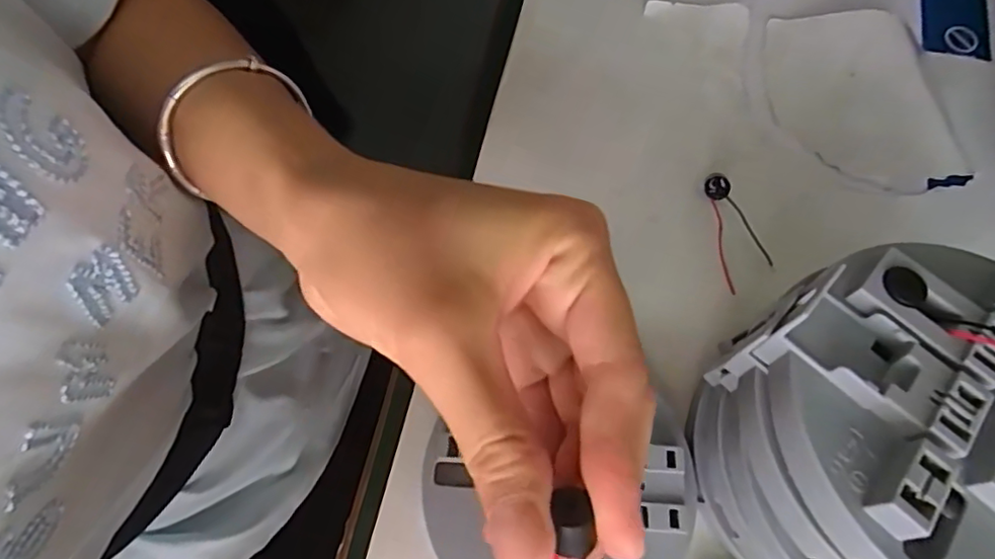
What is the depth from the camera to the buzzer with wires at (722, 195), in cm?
27.4
